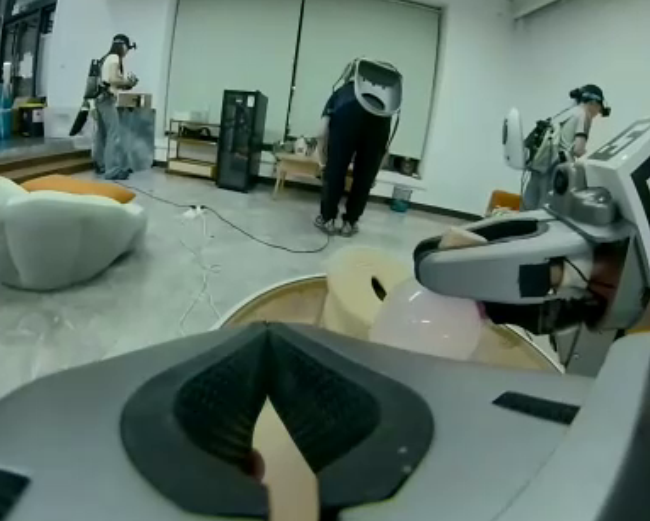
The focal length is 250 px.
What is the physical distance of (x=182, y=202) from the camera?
1.855 metres

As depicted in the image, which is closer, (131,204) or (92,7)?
(131,204)

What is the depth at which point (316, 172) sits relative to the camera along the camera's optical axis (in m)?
2.387

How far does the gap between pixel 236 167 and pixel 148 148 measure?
140.9 cm

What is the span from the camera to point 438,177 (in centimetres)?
308.8

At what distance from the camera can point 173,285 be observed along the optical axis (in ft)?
3.380

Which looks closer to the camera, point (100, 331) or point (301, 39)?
point (100, 331)

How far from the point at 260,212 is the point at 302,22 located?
99.46 inches

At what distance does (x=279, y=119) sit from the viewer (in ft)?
9.419

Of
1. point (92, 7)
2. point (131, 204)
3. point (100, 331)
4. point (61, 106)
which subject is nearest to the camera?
point (100, 331)

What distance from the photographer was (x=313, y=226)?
6.756 ft

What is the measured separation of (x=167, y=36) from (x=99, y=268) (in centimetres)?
331.1

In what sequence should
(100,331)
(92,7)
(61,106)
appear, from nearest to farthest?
(100,331) < (92,7) < (61,106)

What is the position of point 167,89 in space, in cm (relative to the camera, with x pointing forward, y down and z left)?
(249.7, -228.6, 208.0)

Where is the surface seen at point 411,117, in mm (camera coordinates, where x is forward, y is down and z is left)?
(2898, -1712, -1159)

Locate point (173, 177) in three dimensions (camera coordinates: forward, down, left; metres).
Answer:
(2.433, -0.899, 1.689)

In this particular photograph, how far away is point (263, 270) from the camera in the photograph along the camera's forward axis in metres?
1.347

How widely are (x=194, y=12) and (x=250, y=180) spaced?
2.592 m

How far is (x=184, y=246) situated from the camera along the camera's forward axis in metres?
1.311

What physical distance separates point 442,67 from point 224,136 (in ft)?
8.896

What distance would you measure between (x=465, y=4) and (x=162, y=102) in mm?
4164

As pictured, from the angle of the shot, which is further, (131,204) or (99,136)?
(99,136)

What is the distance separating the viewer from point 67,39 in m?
1.722
